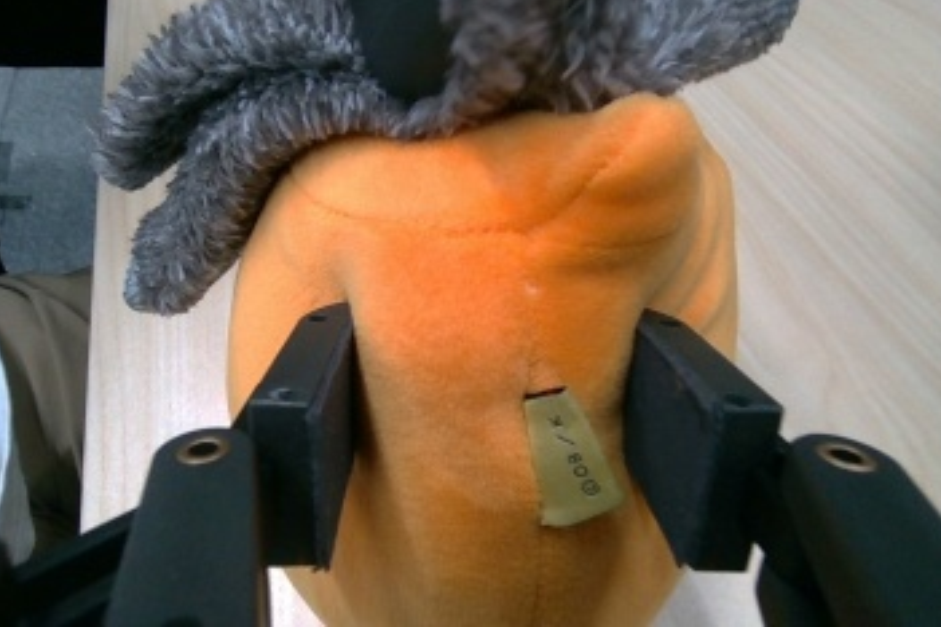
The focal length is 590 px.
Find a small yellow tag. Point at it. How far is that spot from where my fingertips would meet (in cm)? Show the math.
Where the fingertips would meet: pixel (474, 339), depth ≈ 11.2 cm
Small yellow tag: pixel (580, 491), depth ≈ 8.0 cm
Forward = object depth - fingertip depth = 8.0 - 11.2 = -3.2 cm
Right of the fingertips ≈ 1.2 cm
Down from the fingertips ≈ 1.9 cm
Straight-line distance = √(forward² + right² + down²) = √((-3.2)² + 1.2² + 1.9²) = 3.9 cm
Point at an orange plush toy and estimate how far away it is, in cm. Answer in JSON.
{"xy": [502, 210], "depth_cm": 8.8}
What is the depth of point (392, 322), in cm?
9.2
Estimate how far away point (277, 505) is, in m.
0.07
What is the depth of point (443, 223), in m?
0.09
